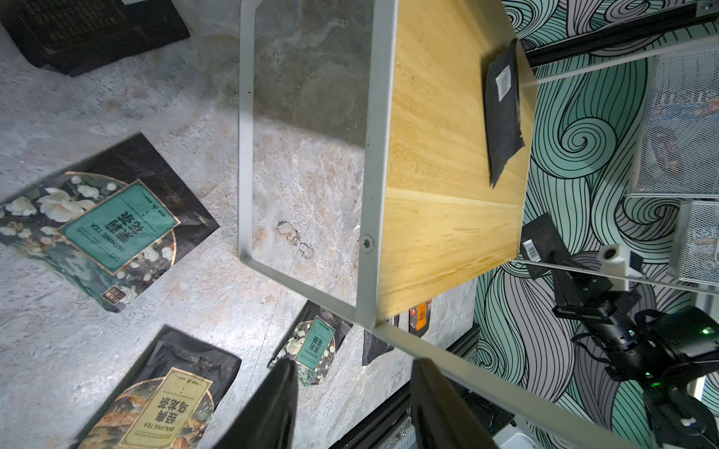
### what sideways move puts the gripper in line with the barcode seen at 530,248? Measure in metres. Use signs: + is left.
-0.299

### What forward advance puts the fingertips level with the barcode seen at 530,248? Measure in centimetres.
30.5

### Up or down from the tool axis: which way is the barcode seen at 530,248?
down

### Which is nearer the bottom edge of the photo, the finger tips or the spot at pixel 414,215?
the finger tips

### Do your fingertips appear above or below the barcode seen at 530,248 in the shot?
below

